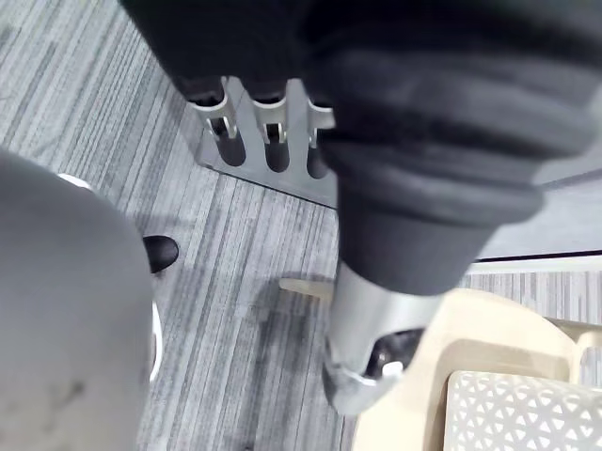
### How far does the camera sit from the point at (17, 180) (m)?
0.084 m

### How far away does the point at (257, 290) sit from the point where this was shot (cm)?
63.0 cm

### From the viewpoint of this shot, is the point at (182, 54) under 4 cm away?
no

